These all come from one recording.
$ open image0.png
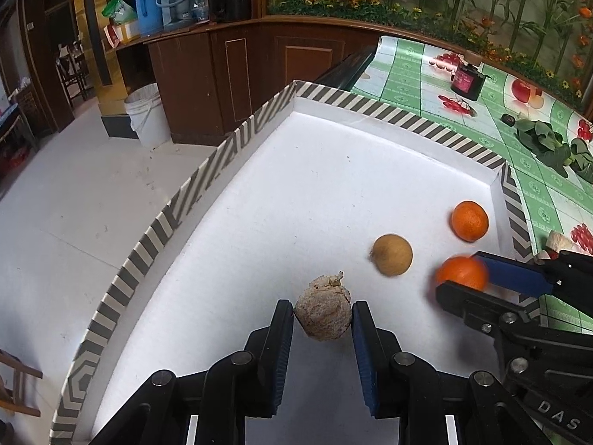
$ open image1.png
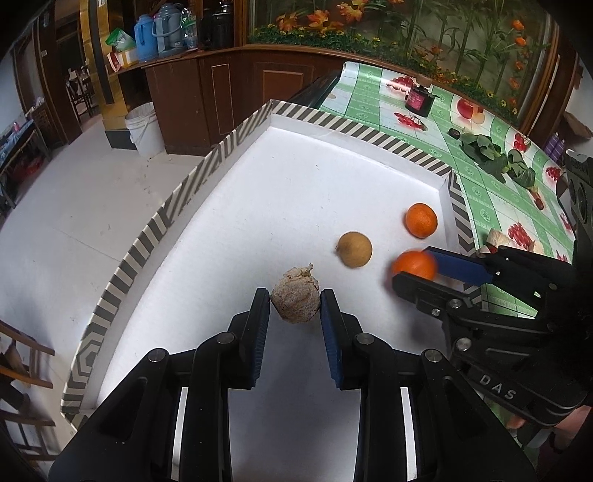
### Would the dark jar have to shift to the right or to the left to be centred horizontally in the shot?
left

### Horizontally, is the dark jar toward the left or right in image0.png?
right

